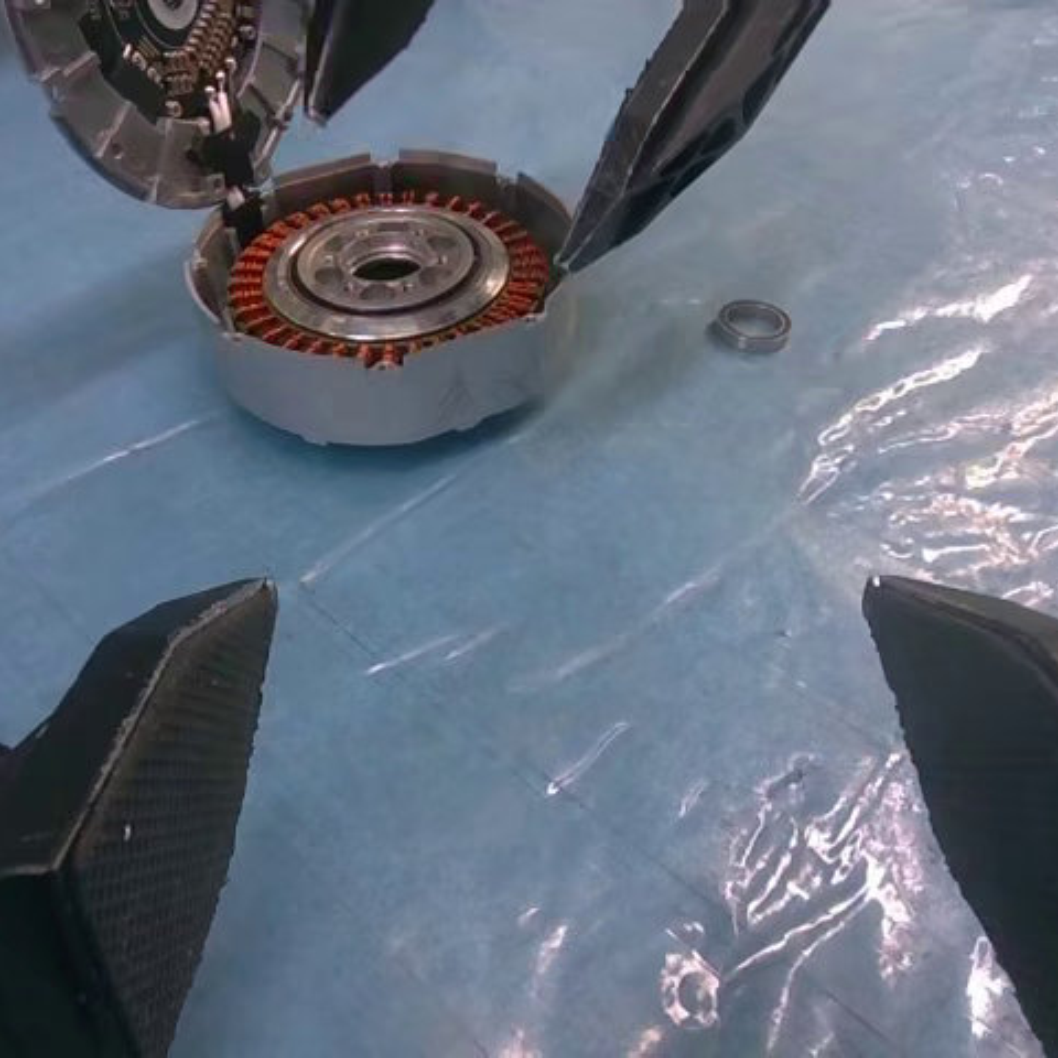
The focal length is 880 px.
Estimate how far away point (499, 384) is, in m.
0.195
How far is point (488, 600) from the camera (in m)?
0.170
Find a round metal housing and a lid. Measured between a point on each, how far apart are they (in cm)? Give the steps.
Round metal housing: pixel (408, 281), depth ≈ 20.3 cm
Lid: pixel (726, 54), depth ≈ 15.0 cm
Difference in the image plane ≈ 6.4 cm
Depth difference = 20.3 − 15.0 = 5.3 cm
Straight-line distance = √(difference in the image plane² + depth difference²) = √(6.4² + 5.3²) = 8.3 cm
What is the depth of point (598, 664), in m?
0.159
